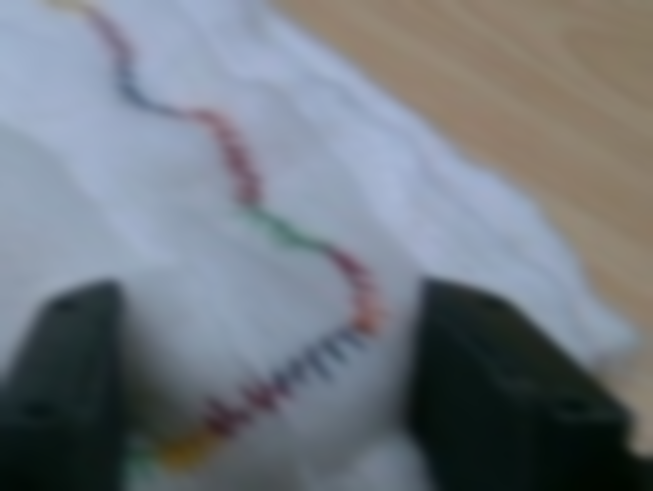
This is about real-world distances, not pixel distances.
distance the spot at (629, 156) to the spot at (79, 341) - 11.1 cm
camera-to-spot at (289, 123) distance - 12.4 cm
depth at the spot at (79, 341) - 7.7 cm
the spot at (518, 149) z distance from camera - 15.0 cm
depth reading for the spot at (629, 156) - 15.2 cm
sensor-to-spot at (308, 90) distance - 13.4 cm
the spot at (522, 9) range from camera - 17.0 cm
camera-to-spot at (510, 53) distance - 16.2 cm
